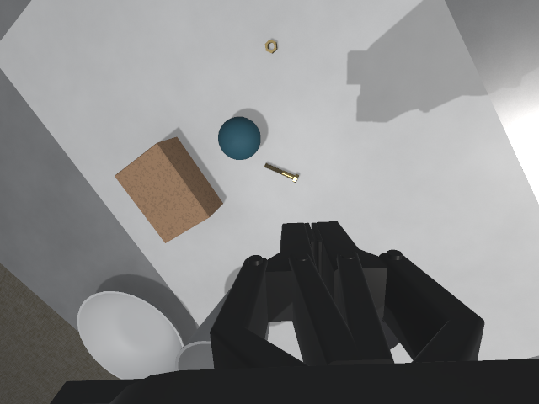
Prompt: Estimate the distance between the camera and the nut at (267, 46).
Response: around 27.0 cm

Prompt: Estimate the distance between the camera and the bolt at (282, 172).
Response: around 30.5 cm

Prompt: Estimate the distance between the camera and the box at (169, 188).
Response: around 30.1 cm

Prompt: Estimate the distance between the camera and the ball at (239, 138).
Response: around 26.9 cm

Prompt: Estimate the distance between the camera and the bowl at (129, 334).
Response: around 44.2 cm

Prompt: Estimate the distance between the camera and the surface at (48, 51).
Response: around 32.3 cm

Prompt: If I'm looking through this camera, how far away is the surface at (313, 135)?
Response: around 29.2 cm

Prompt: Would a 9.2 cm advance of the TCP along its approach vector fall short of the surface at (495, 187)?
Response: yes

